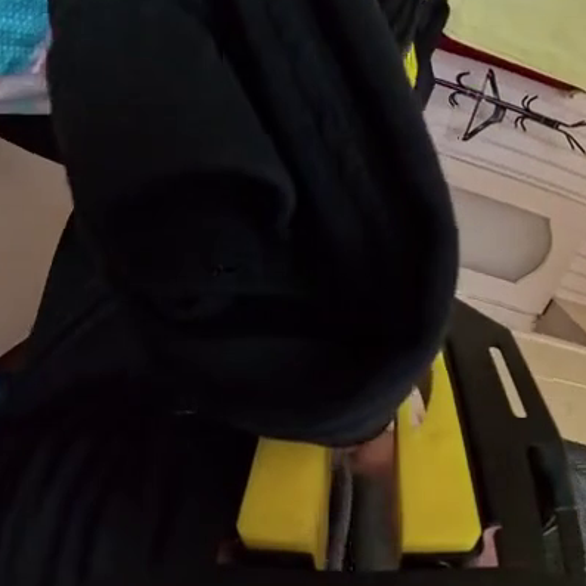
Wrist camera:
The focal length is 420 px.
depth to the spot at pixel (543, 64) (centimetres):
194.9
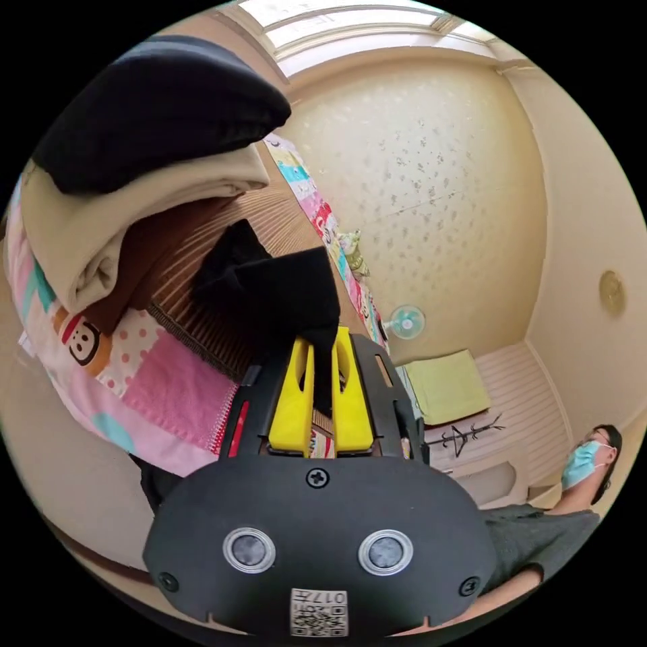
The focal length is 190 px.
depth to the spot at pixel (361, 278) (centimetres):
179.5
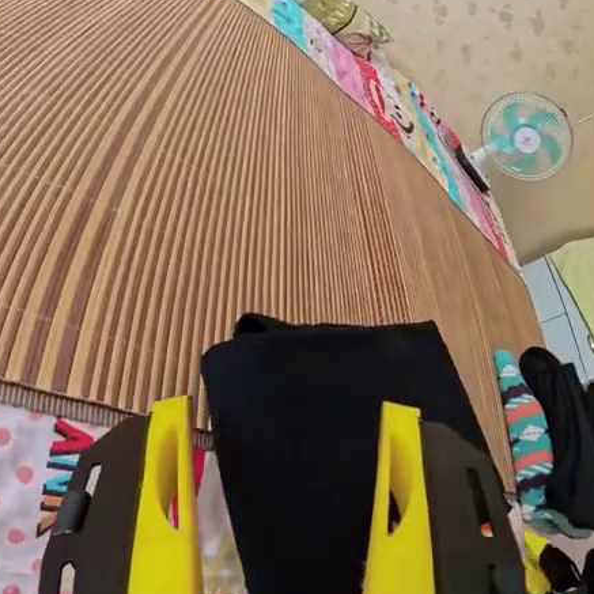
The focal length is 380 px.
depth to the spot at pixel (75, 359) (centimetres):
20.2
